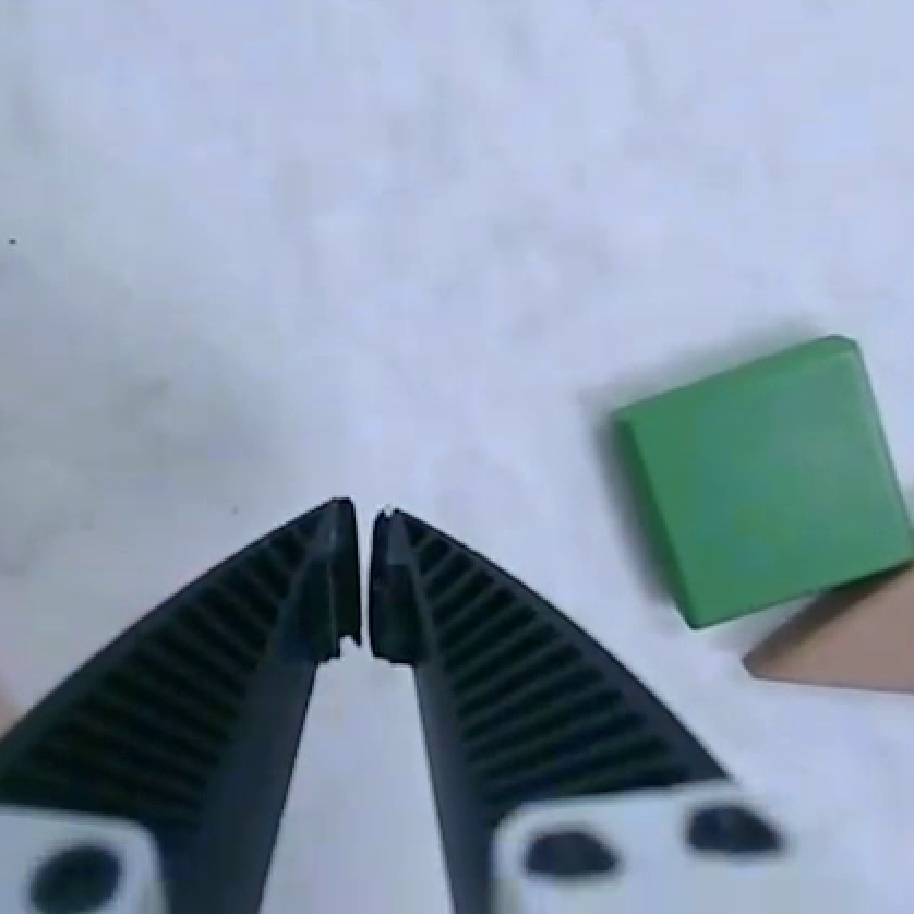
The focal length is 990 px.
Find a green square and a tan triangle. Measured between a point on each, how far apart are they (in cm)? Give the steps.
Green square: pixel (766, 489), depth: about 15.3 cm
Tan triangle: pixel (897, 631), depth: about 15.9 cm
Difference across the image: about 3.3 cm
Depth difference = 15.9 - 15.3 = 0.6 cm
Straight-line distance = sqrt(difference across the image^2 + depth difference^2) = sqrt(3.3^2 + 0.6^2) = 3.4 cm
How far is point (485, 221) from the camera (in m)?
0.156
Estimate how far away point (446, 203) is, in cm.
15.6
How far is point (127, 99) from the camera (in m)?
0.156
